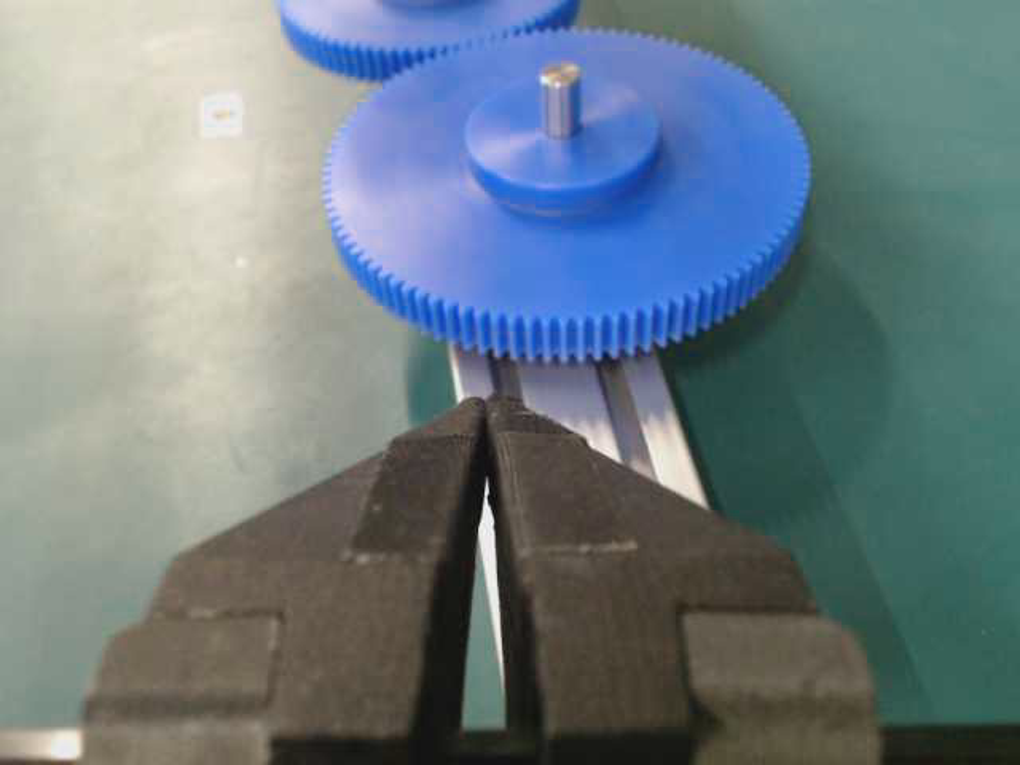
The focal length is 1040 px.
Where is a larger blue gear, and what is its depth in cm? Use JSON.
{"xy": [635, 274], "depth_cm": 28.4}
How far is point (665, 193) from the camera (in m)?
0.305
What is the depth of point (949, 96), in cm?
41.8
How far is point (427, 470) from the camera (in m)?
0.119
